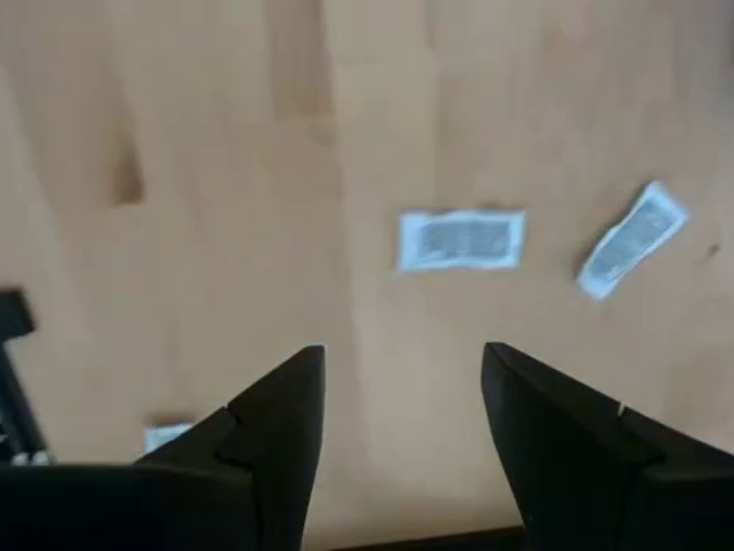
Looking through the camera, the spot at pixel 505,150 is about 23.7 cm away.
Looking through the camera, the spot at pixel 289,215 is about 23.6 cm away.
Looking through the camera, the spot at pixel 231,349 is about 26.1 cm away.
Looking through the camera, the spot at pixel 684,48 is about 22.8 cm away.
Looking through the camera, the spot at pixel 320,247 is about 24.4 cm away.
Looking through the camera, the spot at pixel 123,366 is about 25.7 cm away.
